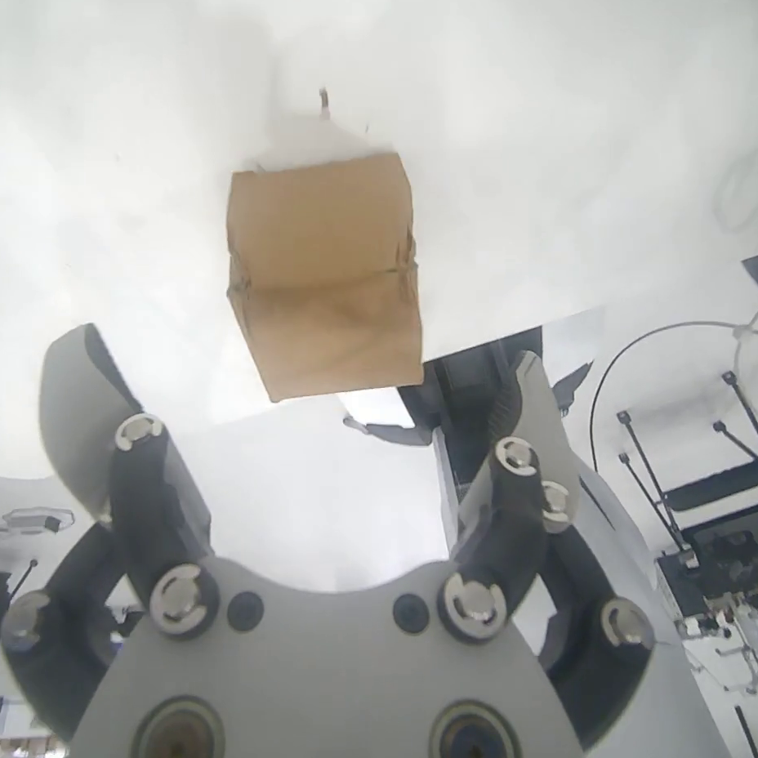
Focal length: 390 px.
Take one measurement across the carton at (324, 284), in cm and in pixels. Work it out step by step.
Actual size ≈ 10.4 cm
Opposite edges: (309, 166), (339, 393)
Apparent size = √((339 − 309)² + (393 − 166)²) = 229 px
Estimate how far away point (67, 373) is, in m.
0.094
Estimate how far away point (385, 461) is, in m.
1.976
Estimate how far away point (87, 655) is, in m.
0.065
